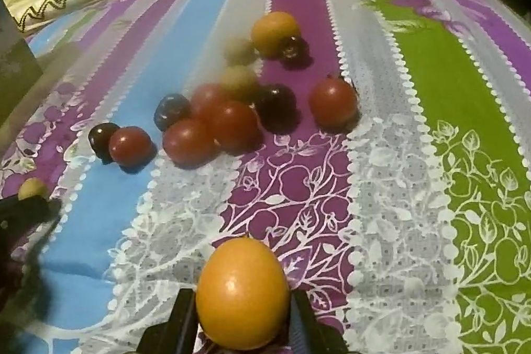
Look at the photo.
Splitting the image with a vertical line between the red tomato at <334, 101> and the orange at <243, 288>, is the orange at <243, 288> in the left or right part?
left
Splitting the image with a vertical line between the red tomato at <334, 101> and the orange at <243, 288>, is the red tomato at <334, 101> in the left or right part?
right
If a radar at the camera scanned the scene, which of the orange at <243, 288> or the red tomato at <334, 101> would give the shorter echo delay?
the orange
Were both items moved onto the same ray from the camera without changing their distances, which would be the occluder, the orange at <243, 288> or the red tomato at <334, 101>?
the orange
